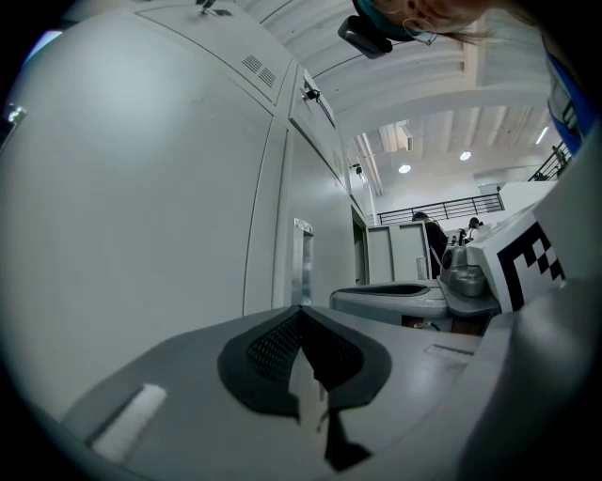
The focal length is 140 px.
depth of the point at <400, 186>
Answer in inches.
I'd say 193.3 in.
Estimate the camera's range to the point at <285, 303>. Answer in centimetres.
Approximately 13.9 cm.
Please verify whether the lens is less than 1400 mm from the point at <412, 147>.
No.
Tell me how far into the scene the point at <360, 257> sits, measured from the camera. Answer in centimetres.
61.6 cm, roughly.
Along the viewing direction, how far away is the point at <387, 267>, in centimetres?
Its depth is about 53.7 cm.
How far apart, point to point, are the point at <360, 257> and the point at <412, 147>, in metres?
The distance is about 5.236 m.
